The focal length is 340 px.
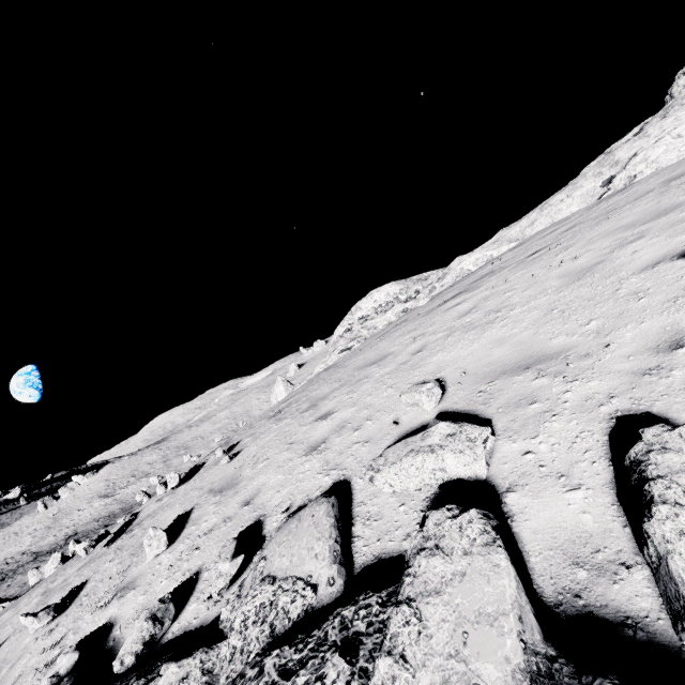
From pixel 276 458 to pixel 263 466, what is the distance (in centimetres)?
31

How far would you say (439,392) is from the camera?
458 cm

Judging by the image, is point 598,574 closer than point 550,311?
Yes

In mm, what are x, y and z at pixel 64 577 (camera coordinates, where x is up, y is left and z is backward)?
(-5616, 6640, -8188)

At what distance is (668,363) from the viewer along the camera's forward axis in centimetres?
307

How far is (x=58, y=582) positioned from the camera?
812 centimetres

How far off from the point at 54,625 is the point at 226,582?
469 centimetres

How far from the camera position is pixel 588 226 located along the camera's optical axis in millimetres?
7820

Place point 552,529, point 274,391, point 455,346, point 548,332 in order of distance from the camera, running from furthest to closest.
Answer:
point 274,391
point 455,346
point 548,332
point 552,529

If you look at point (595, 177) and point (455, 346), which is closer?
point (455, 346)

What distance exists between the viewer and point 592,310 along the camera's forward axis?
14.8ft

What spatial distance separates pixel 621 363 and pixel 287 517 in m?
4.03

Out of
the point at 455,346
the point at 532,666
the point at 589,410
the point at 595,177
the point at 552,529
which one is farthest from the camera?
the point at 595,177

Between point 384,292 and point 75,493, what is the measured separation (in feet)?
258

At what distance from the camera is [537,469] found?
2924 mm

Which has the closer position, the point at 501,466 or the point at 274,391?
the point at 501,466

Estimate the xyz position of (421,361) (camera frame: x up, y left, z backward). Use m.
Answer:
(-0.36, -1.49, -6.51)

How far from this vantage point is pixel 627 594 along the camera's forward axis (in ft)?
6.37

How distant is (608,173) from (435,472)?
40.9 feet

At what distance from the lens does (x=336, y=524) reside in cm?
355

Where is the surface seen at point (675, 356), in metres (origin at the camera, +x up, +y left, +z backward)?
(-0.13, -3.00, -3.08)

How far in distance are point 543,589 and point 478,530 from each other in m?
0.48

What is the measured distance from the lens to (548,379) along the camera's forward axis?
12.5ft
